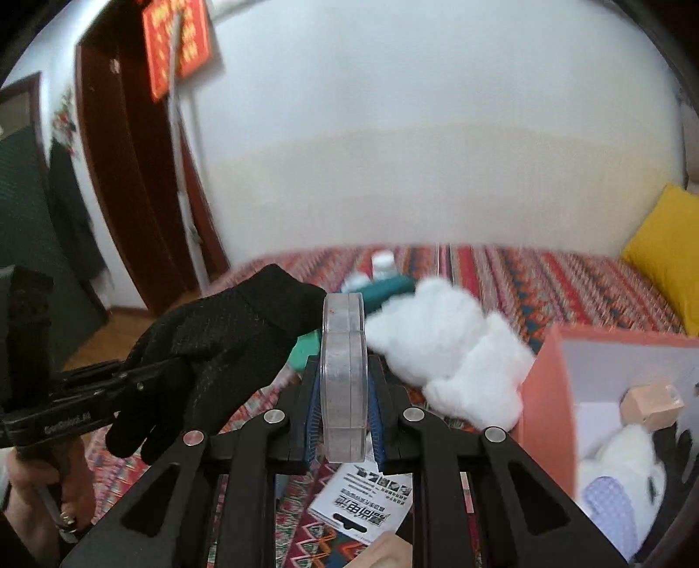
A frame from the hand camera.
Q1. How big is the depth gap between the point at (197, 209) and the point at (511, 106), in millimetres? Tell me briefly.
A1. 405 millimetres.

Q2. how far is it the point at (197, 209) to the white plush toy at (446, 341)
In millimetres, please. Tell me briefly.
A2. It's about 910 millimetres.

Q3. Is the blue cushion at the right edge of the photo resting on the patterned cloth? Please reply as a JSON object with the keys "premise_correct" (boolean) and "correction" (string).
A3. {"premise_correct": false, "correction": "The cushion at the right edge is yellow, not blue."}

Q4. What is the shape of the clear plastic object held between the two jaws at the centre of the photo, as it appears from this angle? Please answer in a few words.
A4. Narrow upright rectangle with rounded corners

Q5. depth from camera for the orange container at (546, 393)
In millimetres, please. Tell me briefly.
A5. Its depth is about 164 millimetres.

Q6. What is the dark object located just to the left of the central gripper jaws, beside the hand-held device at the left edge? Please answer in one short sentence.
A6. It is a black glove.

